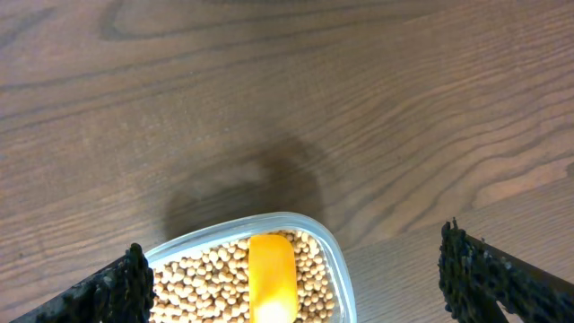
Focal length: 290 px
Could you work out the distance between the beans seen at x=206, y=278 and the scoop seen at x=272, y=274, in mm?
about 56 millimeters
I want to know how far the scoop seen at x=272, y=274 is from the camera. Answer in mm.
about 185 millimeters
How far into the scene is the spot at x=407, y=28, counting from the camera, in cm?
about 27.5 centimeters
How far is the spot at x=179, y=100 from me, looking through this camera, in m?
about 0.260 meters
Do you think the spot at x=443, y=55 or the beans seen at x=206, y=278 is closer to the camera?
the beans seen at x=206, y=278
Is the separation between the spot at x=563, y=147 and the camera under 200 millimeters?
no
